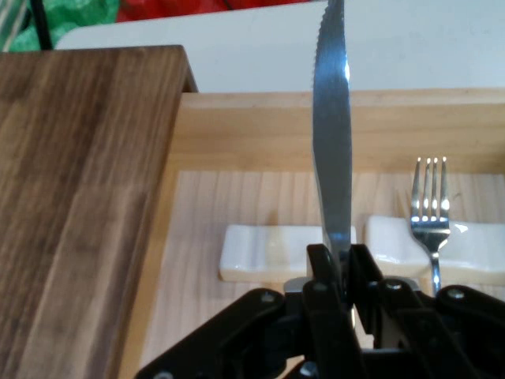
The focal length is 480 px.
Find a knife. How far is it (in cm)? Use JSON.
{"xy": [332, 150], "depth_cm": 17.2}
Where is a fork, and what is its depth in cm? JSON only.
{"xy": [430, 229], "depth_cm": 35.3}
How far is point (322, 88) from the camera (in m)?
0.169
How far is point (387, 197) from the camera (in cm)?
40.2
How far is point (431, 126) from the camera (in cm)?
35.7
